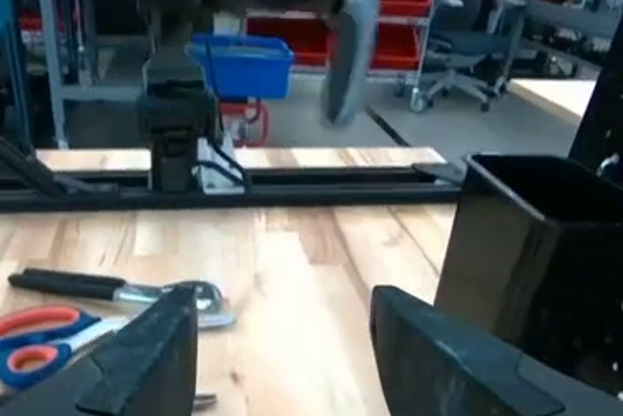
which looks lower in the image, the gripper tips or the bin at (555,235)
The gripper tips

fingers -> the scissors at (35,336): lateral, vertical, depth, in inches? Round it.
Left by 7 inches, down by 7 inches and forward by 11 inches

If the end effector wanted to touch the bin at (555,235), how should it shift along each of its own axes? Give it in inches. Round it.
Right by 6 inches, down by 2 inches and forward by 6 inches

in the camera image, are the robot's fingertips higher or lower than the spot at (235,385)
Higher

